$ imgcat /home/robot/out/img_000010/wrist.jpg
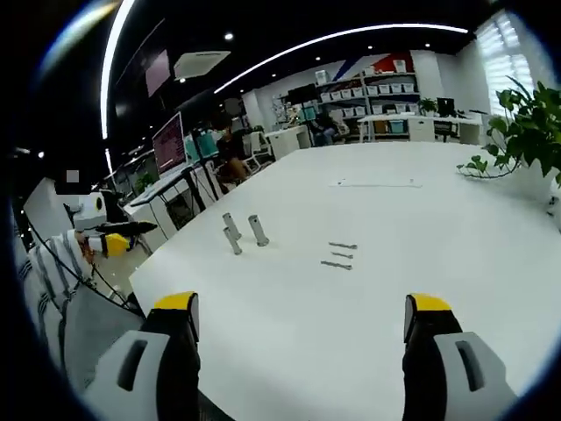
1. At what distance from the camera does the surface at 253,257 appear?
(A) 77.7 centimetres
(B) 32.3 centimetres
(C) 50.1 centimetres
(B)
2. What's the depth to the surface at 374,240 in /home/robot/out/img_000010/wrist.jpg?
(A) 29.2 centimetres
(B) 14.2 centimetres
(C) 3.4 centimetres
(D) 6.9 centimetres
(A)
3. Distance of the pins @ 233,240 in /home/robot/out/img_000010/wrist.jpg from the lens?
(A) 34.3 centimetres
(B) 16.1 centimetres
(A)
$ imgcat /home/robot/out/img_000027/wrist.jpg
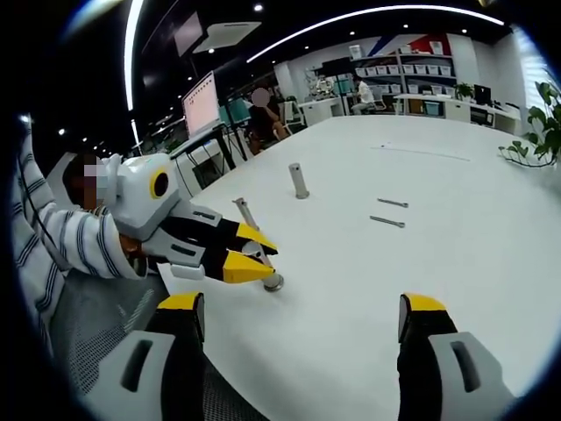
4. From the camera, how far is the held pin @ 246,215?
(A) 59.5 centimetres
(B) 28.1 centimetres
(B)
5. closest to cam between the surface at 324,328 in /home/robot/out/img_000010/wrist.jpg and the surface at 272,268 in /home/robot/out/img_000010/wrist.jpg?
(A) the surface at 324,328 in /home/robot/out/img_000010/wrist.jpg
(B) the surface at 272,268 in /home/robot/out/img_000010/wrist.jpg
(A)
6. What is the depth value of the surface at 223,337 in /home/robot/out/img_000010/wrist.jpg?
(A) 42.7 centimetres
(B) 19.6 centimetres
(B)
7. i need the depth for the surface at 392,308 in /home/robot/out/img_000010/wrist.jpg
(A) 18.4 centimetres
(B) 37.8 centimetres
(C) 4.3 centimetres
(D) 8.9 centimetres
(A)
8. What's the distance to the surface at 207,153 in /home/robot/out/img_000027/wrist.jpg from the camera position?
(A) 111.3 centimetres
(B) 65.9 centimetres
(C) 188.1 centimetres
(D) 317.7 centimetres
(C)
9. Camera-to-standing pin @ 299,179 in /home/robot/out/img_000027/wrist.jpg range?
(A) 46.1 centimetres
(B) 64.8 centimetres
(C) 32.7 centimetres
(C)
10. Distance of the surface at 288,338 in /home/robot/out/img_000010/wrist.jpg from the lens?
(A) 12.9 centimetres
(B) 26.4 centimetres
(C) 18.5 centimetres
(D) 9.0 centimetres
(C)
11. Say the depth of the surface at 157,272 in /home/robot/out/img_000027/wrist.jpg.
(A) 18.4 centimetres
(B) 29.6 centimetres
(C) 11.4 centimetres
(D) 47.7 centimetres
(B)
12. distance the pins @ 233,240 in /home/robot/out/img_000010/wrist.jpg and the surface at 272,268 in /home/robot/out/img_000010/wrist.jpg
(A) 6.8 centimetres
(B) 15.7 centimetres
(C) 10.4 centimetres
(C)
